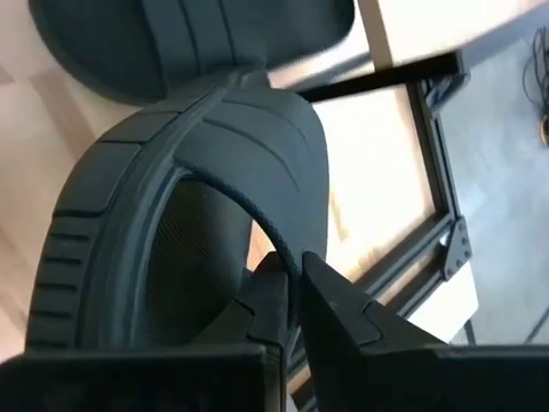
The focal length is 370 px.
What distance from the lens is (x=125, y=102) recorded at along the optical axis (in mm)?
255

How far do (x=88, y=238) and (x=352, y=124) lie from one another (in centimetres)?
32.1

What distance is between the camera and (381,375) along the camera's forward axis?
53 millimetres

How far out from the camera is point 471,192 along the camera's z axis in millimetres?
2229

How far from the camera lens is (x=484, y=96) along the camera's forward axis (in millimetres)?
2199

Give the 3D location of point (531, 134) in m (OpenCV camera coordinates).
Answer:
(1.746, -0.487, 2.560)

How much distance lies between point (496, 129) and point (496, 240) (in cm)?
71.3

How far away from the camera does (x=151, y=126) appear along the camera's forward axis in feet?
0.35

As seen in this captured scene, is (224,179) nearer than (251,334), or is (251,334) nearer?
(251,334)

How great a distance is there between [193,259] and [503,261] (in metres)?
2.88

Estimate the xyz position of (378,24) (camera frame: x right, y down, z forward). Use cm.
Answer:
(4.9, -8.7, 17.8)

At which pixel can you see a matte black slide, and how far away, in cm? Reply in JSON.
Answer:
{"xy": [188, 218], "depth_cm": 13.3}

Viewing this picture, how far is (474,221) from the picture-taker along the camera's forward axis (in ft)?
7.45

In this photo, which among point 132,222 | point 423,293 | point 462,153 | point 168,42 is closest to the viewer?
point 132,222

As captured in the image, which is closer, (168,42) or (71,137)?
(168,42)

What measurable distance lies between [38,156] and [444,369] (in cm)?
28.7

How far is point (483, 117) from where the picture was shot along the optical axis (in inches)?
87.22

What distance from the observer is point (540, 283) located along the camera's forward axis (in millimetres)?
2884
